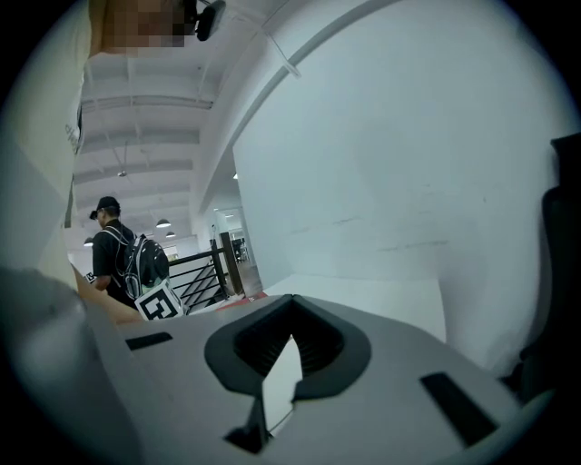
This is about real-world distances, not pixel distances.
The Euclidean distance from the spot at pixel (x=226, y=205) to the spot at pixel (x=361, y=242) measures 4873 mm.
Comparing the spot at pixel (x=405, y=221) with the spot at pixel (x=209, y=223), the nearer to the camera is the spot at pixel (x=405, y=221).
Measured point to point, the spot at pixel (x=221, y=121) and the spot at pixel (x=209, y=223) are 3484 mm apart.
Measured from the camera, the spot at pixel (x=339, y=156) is 554 mm away.
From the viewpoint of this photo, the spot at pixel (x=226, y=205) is 4570 mm away.
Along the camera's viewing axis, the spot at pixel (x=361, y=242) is 559 mm out.
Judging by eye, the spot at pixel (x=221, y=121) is 1378 mm from the camera.
